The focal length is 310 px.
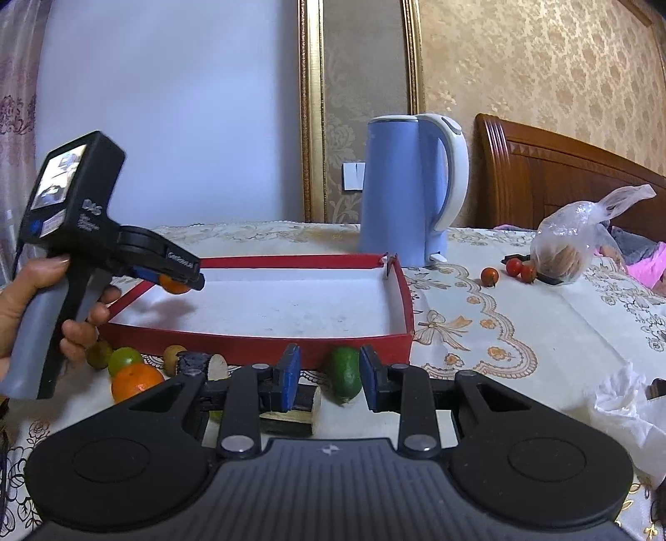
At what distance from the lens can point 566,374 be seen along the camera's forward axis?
0.694ft

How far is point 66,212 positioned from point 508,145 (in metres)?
1.238

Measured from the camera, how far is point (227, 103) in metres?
0.941

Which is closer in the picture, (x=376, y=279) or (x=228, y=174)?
(x=376, y=279)

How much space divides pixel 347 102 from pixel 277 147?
0.958 ft

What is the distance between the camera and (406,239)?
0.459 meters

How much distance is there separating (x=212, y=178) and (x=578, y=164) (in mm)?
1529

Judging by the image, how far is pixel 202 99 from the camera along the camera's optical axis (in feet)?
3.036

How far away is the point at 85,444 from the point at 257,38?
1224mm

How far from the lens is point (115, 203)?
1.017 metres

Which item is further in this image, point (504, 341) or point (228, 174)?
point (228, 174)

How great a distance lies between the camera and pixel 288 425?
17.5 centimetres

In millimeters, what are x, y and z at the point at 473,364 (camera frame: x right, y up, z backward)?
(127, -77, -246)

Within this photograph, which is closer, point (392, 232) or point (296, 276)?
point (296, 276)

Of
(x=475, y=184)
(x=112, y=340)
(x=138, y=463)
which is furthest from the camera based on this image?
(x=475, y=184)

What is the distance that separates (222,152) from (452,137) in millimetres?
883

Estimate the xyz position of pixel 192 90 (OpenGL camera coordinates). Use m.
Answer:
(-0.501, 0.684, -0.907)

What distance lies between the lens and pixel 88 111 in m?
0.863

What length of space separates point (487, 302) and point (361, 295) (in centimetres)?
15.9

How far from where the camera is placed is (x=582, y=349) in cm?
23.8

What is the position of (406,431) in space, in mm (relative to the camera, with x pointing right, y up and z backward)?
(17, -34, -61)

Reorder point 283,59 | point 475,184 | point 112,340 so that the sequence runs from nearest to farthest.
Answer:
point 112,340 < point 283,59 < point 475,184

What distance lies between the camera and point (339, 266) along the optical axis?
41.5 centimetres
